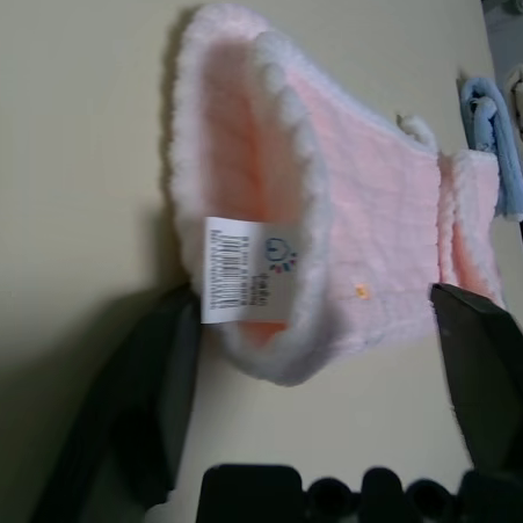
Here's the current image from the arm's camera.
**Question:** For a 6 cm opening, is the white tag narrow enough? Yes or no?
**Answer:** yes

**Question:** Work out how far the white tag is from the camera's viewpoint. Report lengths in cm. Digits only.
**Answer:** 12

